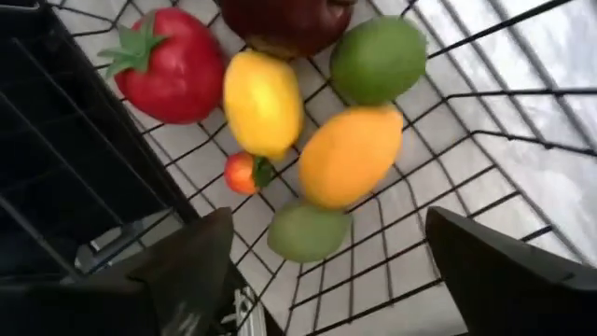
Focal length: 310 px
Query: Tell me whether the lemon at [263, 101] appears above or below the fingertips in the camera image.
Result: In the camera image, the lemon at [263, 101] is above the fingertips.
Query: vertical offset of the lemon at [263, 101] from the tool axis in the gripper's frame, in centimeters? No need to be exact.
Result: It's 3 cm up.
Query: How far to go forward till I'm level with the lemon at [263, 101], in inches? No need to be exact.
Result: It's 3 in.
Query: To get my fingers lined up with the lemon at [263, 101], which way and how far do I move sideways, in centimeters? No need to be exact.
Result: Something like 3 cm to the left.
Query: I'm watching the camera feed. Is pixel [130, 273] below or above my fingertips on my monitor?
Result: Pixel [130, 273] appears below the fingertips in the photo.
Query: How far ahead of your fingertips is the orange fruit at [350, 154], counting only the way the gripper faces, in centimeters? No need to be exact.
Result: Estimated 7 cm.
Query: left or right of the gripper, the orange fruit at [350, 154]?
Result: The orange fruit at [350, 154]? right.
